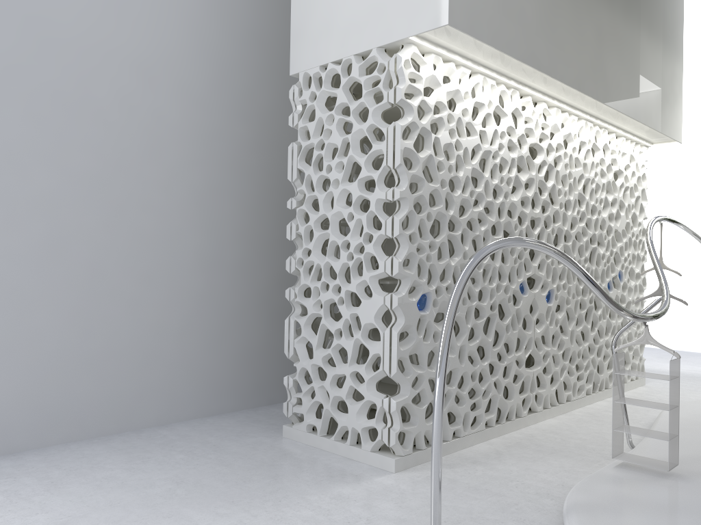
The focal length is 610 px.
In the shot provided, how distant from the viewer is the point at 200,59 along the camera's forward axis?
576 centimetres

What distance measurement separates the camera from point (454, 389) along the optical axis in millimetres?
4843

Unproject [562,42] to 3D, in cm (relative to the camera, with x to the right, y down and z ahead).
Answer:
(184, -192, 527)

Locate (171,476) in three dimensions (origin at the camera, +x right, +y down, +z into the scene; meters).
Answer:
(-1.23, 1.48, 4.18)

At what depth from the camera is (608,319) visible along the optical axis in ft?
23.2

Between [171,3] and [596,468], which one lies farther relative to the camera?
[171,3]

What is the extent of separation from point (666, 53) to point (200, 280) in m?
6.00

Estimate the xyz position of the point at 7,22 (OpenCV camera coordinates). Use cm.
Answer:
(-258, -181, 458)

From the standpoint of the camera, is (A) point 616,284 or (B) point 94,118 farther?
(A) point 616,284

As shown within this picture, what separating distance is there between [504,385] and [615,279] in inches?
108

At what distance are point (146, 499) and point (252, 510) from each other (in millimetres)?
704

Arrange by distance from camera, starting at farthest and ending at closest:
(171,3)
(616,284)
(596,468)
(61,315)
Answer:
(616,284) > (171,3) > (61,315) > (596,468)

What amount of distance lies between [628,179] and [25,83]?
6550 mm

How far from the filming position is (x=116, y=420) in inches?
205

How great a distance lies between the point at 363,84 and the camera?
4.62 meters

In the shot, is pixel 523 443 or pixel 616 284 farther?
pixel 616 284

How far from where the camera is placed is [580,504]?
11.2ft

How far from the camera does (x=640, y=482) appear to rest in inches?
149

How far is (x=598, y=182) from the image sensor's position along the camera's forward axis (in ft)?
22.4

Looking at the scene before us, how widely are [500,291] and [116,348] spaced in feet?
11.0

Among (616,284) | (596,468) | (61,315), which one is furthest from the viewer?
(616,284)

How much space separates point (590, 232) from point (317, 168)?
3403mm

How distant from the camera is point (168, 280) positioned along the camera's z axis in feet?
18.2
